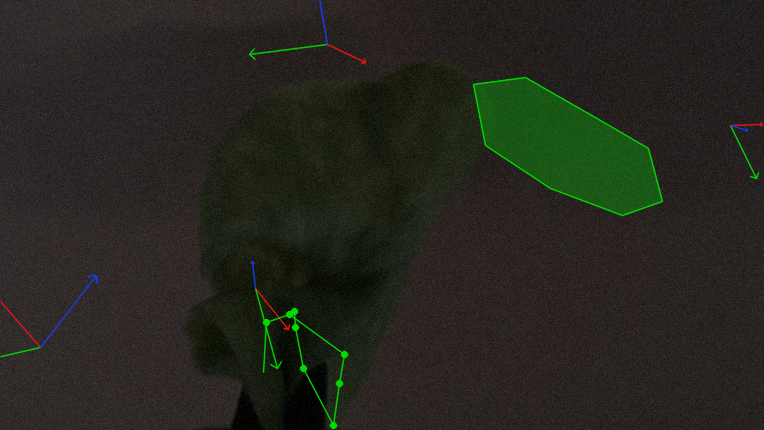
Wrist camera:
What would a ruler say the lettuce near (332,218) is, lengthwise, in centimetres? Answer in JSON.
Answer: {"value_cm": 7.9}
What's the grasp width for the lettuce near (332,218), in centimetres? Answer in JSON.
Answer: {"value_cm": 5.2}
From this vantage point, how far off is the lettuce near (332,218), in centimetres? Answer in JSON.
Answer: {"value_cm": 15.6}
